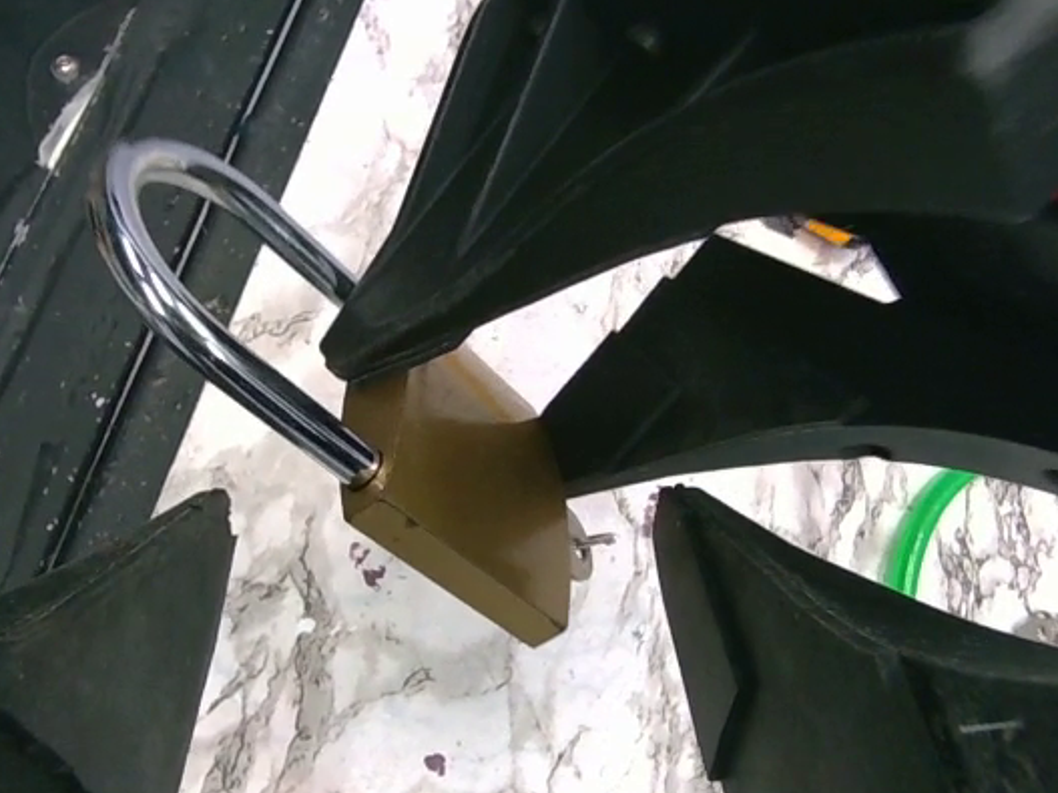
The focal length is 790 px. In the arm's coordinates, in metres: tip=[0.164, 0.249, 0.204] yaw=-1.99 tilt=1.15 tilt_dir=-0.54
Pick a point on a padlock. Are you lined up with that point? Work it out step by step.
Padlock: pixel (472, 502)
Spot straight below the gripper: (447, 510)
Gap right in the image ~ 0.003 m
Gap up in the image ~ 0.000 m
Image right, in the arm's axes = (cos(yaw), sin(yaw)) = (cos(-1.99), sin(-1.99)) = (-0.407, -0.913)
Image up, in the arm's axes = (-sin(yaw), cos(yaw)) = (0.913, -0.407)
Move = gap right * image right + gap up * image up = 0.003 * (-0.407, -0.913) + 0.000 * (0.913, -0.407) = (-0.001, -0.003) m
Target = tip + move = (0.164, 0.249) + (-0.001, -0.003) = (0.163, 0.246) m
Distance to move = sqrt((-0.001)**2 + (-0.003)**2) = 0.003 m
Lined up (within 0.02 m)? 0.003 < 0.02, so yes
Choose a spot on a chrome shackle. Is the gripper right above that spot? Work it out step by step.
Chrome shackle: pixel (197, 338)
Spot straight below the gripper: (447, 510)
Gap right in the image ~ -0.044 m
Gap up in the image ~ 0.020 m
Image right, in the arm's axes = (cos(yaw), sin(yaw)) = (cos(-1.99), sin(-1.99)) = (-0.407, -0.913)
Image up, in the arm's axes = (-sin(yaw), cos(yaw)) = (0.913, -0.407)
Move = gap right * image right + gap up * image up = -0.044 * (-0.407, -0.913) + 0.020 * (0.913, -0.407) = (0.036, 0.032) m
Target = tip + move = (0.164, 0.249) + (0.036, 0.032) = (0.200, 0.281) m
Distance to move = sqrt(0.036**2 + 0.032**2) = 0.048 m
Lined up (within 0.02 m)? 0.048 >= 0.02, so no
